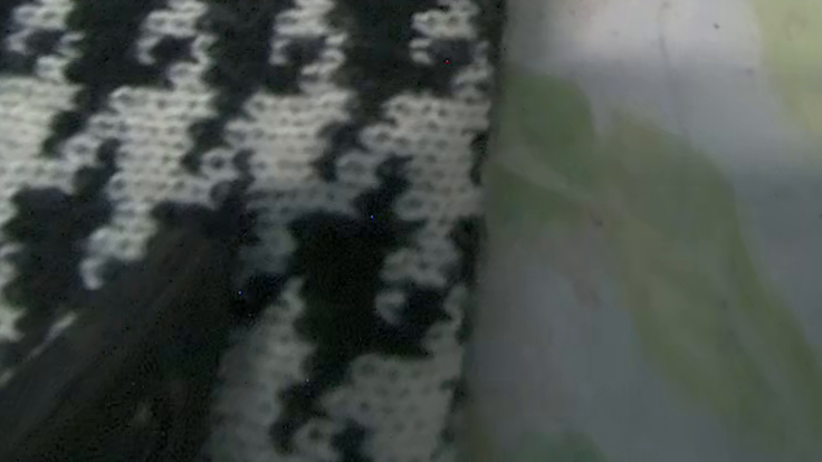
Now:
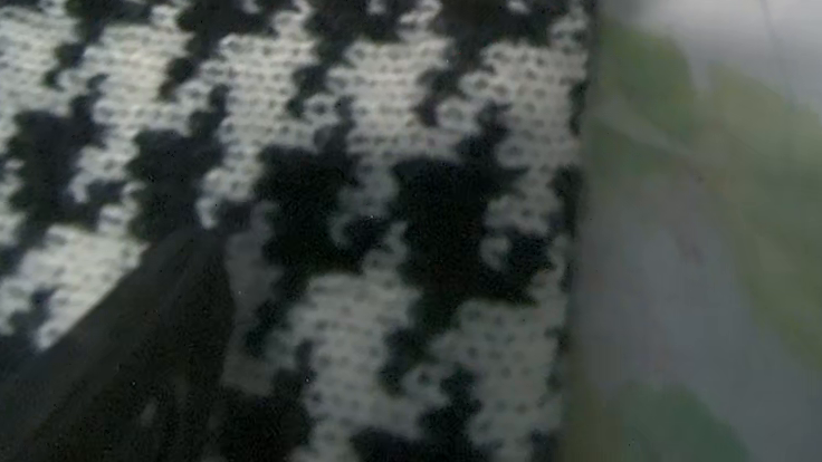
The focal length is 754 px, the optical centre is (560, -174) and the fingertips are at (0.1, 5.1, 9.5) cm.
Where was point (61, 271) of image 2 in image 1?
out of view
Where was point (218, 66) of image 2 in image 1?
[108, 120]
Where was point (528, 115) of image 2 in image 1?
[429, 167]
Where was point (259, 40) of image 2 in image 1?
[154, 93]
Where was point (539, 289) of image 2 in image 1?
[435, 341]
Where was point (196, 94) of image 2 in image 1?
[82, 149]
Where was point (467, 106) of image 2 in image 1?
[367, 159]
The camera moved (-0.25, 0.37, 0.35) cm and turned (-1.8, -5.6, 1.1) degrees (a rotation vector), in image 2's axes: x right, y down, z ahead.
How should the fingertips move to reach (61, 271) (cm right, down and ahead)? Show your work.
In image 1: out of view, so can't triangulate
Estimated depth ≈ 10.6 cm
Right of the camera ≈ -7.1 cm
Down from the camera ≈ 5.9 cm
Offset = (right, down, depth) - fingertips = (-7.1, 5.9, 10.6) - (0.1, 5.1, 9.5) = (-7.2, 0.8, 1.1) cm
Between the fingers? no
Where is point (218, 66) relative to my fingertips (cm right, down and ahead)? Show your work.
In image 1: (108, 120)
Lens distortion: small, but non-square pixels can throw off triangulation
Estimated depth ≈ 11.0 cm
Right of the camera ≈ -5.0 cm
Down from the camera ≈ 3.3 cm
Offset = (right, down, depth) - fingertips = (-5.0, 3.3, 11.0) - (0.1, 5.1, 9.5) = (-5.1, -1.8, 1.5) cm
Between the fingers? no
